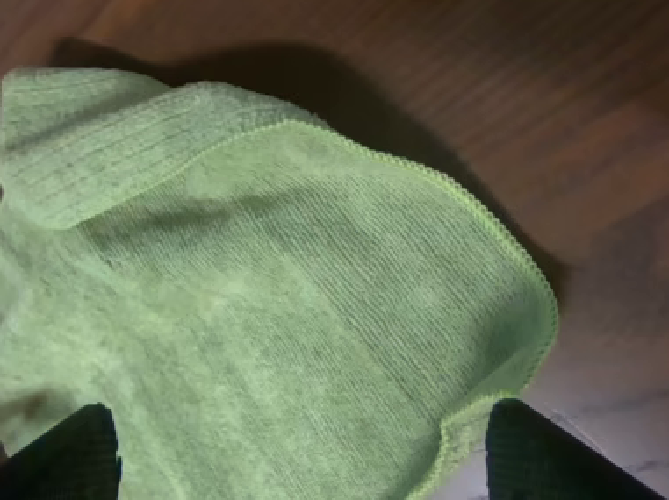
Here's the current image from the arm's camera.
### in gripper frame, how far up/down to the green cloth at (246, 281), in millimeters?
It's 45 millimeters down.

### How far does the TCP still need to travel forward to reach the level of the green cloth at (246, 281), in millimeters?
Estimated 139 millimeters.

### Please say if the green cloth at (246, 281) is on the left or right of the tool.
The green cloth at (246, 281)? left.

